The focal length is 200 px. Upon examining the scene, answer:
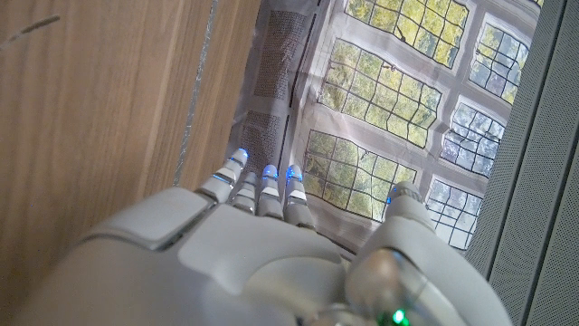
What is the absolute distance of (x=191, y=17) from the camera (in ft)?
0.786

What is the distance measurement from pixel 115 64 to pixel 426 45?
687mm

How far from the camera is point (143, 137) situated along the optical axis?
0.677 ft

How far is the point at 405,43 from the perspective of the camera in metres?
0.541

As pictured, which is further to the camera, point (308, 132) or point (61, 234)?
point (308, 132)

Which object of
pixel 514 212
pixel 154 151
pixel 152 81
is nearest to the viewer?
pixel 152 81

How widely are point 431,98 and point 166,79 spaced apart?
2.124 ft

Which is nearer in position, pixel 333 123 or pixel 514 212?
pixel 333 123

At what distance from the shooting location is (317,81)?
510 millimetres

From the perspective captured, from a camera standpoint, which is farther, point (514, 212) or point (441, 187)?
point (514, 212)

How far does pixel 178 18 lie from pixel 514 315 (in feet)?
5.597

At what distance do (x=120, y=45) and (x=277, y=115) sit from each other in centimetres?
38.5

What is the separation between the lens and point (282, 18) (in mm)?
522

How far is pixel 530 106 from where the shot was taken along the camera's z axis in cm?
114.4

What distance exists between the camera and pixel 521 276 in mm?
1035

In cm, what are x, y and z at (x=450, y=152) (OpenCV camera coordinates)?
(48.1, -4.9, 61.3)

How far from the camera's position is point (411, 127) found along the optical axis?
22.42 inches

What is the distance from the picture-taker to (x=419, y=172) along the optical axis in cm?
58.7

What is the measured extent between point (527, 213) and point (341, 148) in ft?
4.228

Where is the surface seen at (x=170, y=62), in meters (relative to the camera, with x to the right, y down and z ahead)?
(-0.135, -0.109, 0.222)

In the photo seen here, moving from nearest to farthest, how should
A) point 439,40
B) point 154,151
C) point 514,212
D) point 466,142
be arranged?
point 154,151, point 439,40, point 466,142, point 514,212

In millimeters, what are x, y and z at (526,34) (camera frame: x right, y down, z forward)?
(705, -378, 609)

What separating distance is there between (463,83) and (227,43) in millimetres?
657
